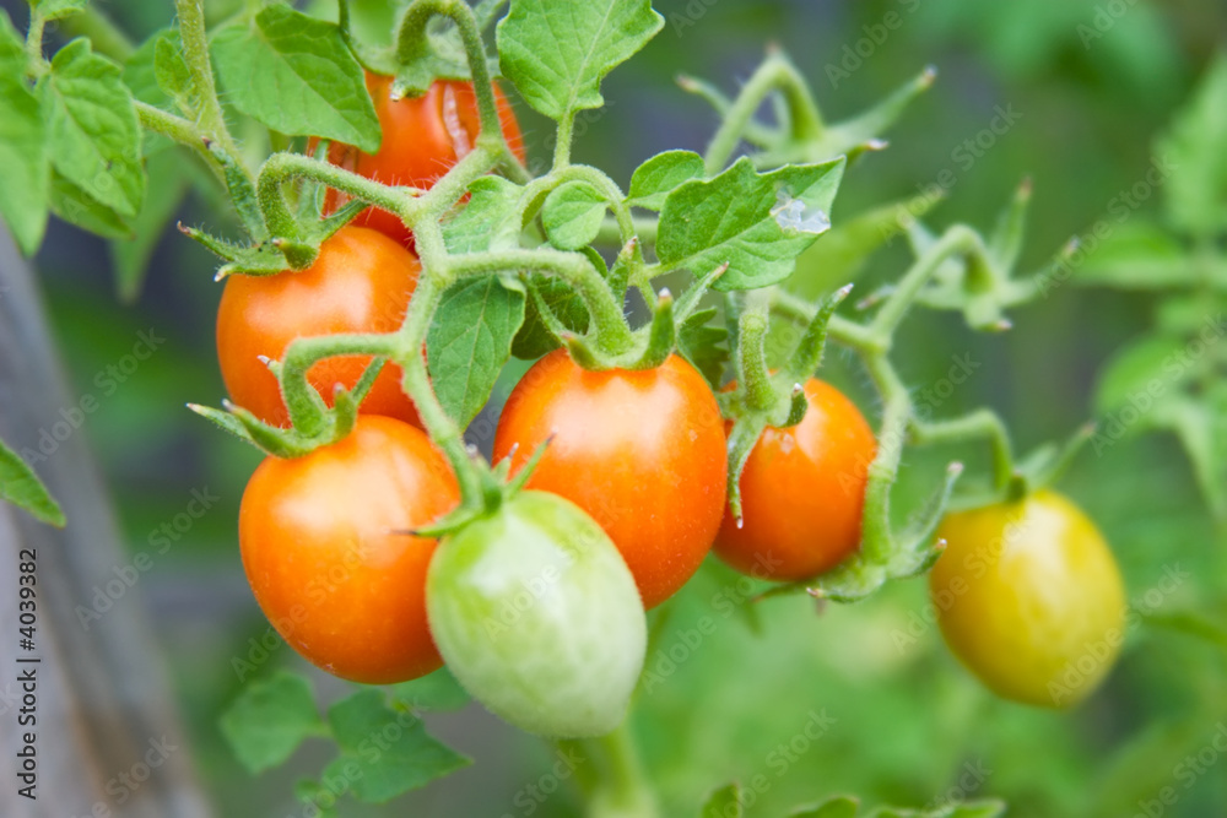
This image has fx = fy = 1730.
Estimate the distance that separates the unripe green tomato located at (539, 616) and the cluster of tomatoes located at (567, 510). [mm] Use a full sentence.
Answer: The vector from the unripe green tomato located at (539, 616) to the cluster of tomatoes located at (567, 510) has a length of 15 millimetres.
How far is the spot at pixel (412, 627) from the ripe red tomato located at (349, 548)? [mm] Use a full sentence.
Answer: The estimated distance from the ripe red tomato located at (349, 548) to the spot at pixel (412, 627) is 16 millimetres.
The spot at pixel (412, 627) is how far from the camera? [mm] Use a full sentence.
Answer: Along the camera's viewing axis, the spot at pixel (412, 627) is 254 millimetres out.
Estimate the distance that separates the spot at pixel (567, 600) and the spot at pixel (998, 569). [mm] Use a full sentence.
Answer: The straight-line distance between the spot at pixel (567, 600) and the spot at pixel (998, 569) is 137 millimetres.
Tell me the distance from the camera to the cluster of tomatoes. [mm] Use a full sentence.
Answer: In this image, the depth of the cluster of tomatoes is roughly 238 millimetres.
